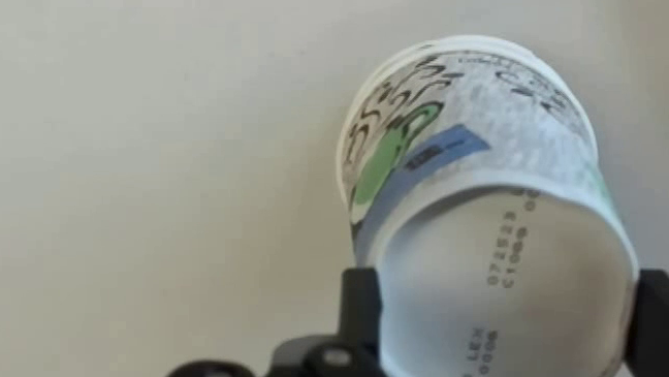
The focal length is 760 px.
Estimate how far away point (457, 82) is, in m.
0.210
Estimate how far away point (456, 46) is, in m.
0.256
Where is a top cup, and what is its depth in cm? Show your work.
Position in the image: (487, 231)
Opposite edges: (357, 263), (609, 200)
Size in the image = √((609 - 357)² + (263 - 200)²) = 260 px
Real size ≈ 5.5 cm
Depth = focal length × real size / size in the image = 760 × 5.5 / 260 = 16.1 cm
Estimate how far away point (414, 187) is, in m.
0.164
